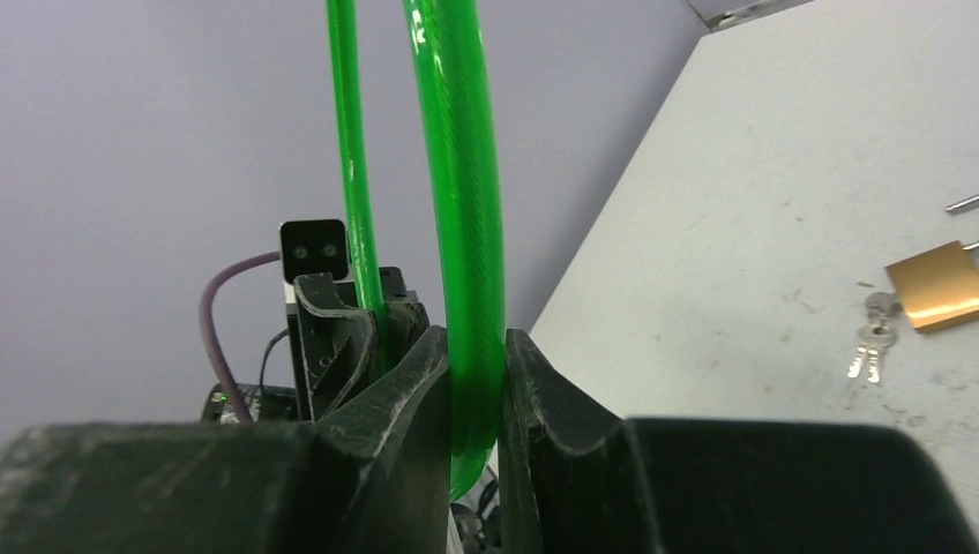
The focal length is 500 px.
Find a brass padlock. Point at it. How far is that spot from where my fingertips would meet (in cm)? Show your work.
Where the fingertips would meet: pixel (475, 337), depth ≈ 14.9 cm
Brass padlock: pixel (936, 277), depth ≈ 33.9 cm
Forward = object depth - fingertip depth = 33.9 - 14.9 = 19.0 cm
Right of the fingertips ≈ 31.2 cm
Down from the fingertips ≈ -1.7 cm
Distance = sqrt(forward^2 + right^2 + down^2) = sqrt(19.0^2 + 31.2^2 + (-1.7)^2) = 36.6 cm
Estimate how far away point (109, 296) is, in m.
0.565
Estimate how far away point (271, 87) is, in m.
0.597
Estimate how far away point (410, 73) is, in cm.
65.2
